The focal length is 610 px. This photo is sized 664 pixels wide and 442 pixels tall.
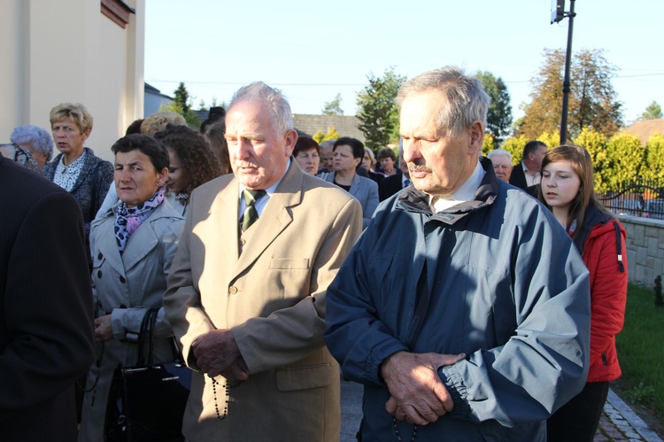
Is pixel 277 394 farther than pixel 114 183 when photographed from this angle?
No

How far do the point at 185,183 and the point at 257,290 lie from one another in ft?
5.40

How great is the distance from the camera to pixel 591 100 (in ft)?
125

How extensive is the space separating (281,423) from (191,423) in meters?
0.43

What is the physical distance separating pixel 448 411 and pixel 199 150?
2.69 metres

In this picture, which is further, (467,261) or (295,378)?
(295,378)

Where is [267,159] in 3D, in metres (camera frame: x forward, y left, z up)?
(2.74, 0.29, 0.27)

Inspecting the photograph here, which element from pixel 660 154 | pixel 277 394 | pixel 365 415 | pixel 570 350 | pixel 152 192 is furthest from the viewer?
pixel 660 154

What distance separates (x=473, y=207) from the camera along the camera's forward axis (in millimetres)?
2010

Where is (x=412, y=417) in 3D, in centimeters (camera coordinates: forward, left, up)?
(195, -26, -63)

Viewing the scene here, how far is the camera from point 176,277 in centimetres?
286

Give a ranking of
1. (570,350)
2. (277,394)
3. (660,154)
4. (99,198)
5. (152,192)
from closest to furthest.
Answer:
1. (570,350)
2. (277,394)
3. (152,192)
4. (99,198)
5. (660,154)

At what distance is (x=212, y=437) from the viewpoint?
8.65 ft

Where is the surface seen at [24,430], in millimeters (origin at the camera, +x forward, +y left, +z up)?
(1885, 947, -643)

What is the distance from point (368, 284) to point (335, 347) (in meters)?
0.26

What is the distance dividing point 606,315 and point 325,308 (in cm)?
147

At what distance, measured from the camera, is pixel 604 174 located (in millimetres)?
25094

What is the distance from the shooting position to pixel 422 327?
2057 millimetres

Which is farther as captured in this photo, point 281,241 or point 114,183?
point 114,183

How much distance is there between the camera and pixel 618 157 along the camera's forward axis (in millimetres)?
24859

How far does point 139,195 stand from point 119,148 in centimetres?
32

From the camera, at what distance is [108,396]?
10.0 feet

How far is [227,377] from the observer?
257 centimetres
